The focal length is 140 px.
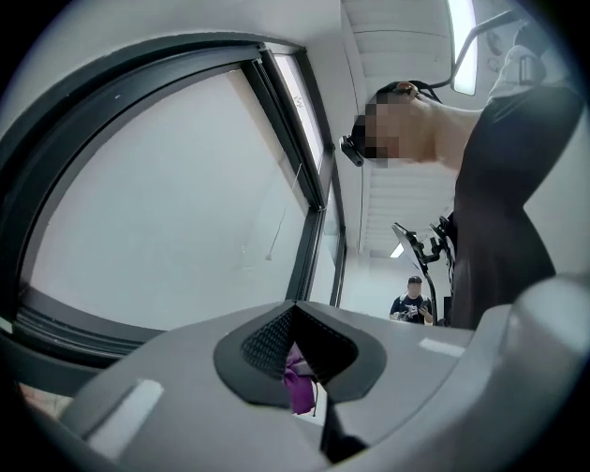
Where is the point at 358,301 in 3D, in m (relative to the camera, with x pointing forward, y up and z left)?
(3.419, -1.753, -1.696)

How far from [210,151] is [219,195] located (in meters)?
0.113

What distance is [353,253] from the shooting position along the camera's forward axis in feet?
13.221

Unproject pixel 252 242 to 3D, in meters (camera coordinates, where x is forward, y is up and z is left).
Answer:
(0.458, -0.020, 0.142)

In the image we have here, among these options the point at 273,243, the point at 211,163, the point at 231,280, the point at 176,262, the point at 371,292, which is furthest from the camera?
the point at 371,292

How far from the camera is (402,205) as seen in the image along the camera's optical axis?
84.32 inches

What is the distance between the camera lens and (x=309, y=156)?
0.600 m

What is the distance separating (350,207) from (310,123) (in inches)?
63.59

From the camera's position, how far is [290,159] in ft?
2.036

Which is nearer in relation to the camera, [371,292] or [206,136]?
[206,136]

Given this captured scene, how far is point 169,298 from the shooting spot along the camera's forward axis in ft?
0.718

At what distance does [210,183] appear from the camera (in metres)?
0.301

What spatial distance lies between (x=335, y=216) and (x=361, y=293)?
97.26 inches

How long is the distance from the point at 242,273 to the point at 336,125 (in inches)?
61.08

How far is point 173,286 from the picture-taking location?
0.229 m

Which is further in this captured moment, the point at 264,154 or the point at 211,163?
the point at 264,154

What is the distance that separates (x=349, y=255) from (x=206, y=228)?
4.179 metres

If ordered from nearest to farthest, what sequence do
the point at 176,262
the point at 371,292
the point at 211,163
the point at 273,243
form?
1. the point at 176,262
2. the point at 211,163
3. the point at 273,243
4. the point at 371,292

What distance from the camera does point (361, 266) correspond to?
384.0 cm

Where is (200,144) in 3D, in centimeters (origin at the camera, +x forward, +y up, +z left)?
(25.9, 21.3, 21.9)

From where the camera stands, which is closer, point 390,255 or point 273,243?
point 273,243

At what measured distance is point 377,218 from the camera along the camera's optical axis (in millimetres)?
2638

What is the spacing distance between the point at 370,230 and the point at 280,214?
3.104 meters
